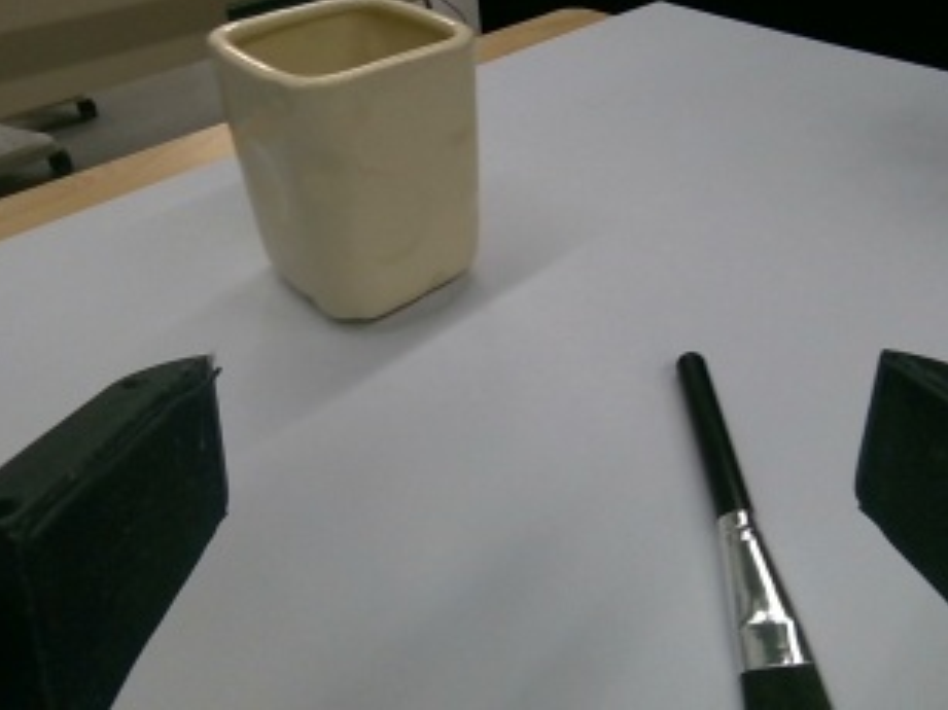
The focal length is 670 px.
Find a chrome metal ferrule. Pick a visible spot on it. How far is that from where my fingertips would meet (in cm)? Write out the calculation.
Where the fingertips would meet: pixel (531, 378), depth ≈ 11.2 cm
Chrome metal ferrule: pixel (770, 643), depth ≈ 18.2 cm
Ahead = object depth - fingertip depth = 18.2 - 11.2 = 7.0 cm
Right of the fingertips ≈ 7.2 cm
Down from the fingertips ≈ 7.7 cm
Straight-line distance = √(ahead² + right² + down²) = √(7.0² + 7.2² + 7.7²) = 12.7 cm
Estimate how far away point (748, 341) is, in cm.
27.4
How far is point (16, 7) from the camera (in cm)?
114.3
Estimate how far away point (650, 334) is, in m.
0.279
